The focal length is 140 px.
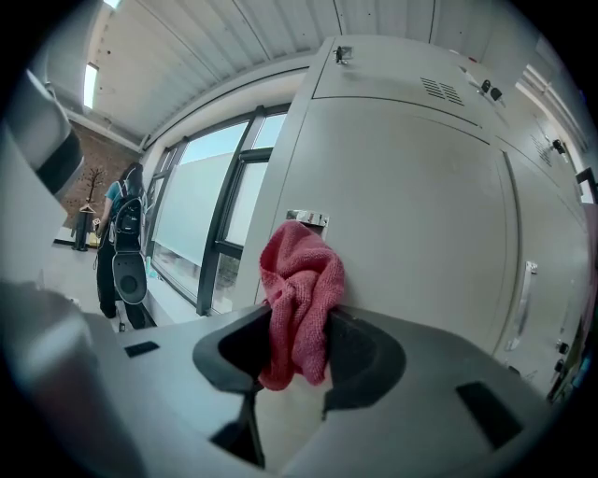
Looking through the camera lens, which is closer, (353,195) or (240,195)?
(353,195)

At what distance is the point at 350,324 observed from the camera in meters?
0.065

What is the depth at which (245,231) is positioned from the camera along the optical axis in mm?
1082

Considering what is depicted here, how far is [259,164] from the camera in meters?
1.124

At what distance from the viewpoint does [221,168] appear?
4.311 ft

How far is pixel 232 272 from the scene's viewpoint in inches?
45.59

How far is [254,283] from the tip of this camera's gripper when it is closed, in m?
0.051

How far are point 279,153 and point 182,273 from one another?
2.031 metres

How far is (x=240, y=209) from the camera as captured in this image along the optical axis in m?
1.130

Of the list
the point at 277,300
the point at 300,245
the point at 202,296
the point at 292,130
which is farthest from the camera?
the point at 202,296

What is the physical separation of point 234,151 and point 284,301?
1692 mm

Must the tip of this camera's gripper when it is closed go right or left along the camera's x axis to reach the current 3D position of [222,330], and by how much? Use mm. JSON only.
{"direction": "left", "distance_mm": 27}

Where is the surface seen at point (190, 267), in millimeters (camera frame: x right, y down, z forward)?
(-1292, 375, 1422)

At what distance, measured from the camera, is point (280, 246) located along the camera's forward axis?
11.3cm

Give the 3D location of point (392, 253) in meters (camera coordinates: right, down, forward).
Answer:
(0.078, 0.014, 0.103)

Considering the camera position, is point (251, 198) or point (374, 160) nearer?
point (374, 160)

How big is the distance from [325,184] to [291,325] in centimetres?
12.3

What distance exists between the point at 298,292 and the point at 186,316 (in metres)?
1.492

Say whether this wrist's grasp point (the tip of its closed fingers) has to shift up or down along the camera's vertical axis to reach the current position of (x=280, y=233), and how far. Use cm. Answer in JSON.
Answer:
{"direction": "up", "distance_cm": 5.5}

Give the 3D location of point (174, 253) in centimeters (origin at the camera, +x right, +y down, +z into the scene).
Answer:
(-174.4, 24.5, 159.8)

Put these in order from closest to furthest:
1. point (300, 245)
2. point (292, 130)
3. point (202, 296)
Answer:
point (300, 245) < point (292, 130) < point (202, 296)

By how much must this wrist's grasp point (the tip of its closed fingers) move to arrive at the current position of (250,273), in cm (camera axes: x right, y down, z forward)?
(-4.3, -1.4, 3.6)

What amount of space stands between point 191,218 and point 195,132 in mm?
1598

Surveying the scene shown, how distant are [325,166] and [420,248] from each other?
117 millimetres

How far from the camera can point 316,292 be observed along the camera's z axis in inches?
3.56

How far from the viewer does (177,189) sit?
1.603 metres

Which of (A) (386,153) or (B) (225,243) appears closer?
(A) (386,153)
